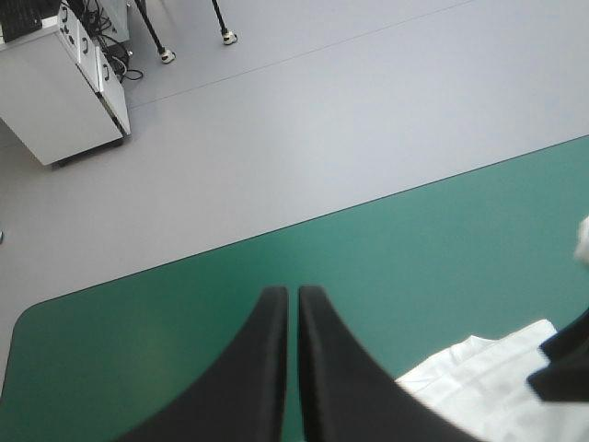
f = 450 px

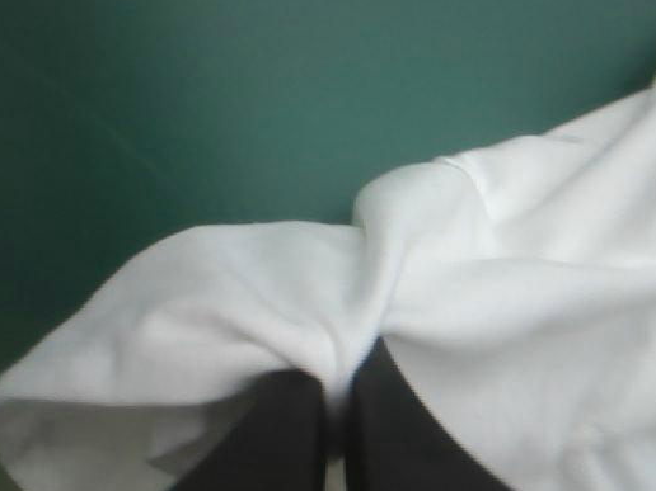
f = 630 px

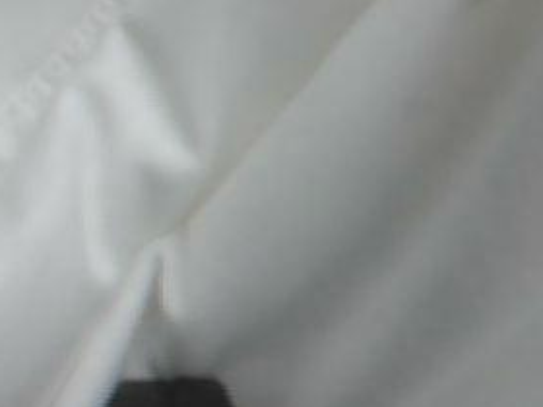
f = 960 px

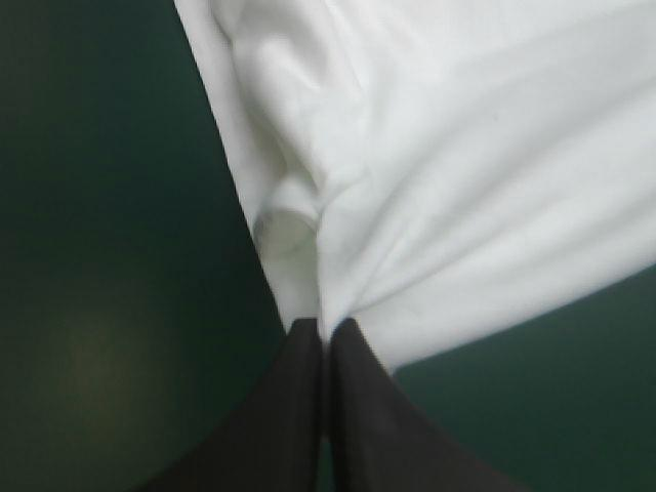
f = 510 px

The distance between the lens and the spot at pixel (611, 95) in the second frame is 0.26 m.
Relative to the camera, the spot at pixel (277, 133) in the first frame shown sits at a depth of 2.00 m.
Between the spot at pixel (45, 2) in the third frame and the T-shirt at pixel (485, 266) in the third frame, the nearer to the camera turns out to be the spot at pixel (45, 2) in the third frame.
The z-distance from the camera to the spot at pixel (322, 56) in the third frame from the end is 0.25 m.
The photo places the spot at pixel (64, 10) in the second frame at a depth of 0.24 m.
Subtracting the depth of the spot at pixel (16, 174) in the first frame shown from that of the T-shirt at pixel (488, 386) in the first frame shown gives -1.74 m.
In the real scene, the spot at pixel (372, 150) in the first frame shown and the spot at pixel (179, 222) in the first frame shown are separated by 0.81 m, point to point.
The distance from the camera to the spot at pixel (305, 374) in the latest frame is 0.09 m.
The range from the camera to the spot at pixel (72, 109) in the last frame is 0.25 m.
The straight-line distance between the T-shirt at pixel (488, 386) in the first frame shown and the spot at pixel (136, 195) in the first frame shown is 1.72 m.
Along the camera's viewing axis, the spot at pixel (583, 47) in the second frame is 0.26 m out.
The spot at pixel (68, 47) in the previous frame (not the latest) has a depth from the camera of 0.12 m.
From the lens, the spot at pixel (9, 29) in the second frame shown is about 0.24 m away.
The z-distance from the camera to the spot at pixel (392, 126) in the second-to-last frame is 0.13 m.
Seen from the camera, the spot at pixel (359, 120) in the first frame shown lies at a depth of 1.94 m.
